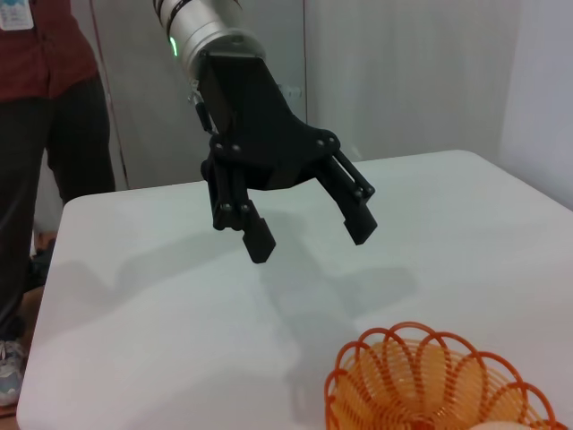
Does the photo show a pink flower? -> No.
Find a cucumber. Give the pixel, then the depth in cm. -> Cucumber not found.
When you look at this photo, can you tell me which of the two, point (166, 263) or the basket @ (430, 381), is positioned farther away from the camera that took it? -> Point (166, 263).
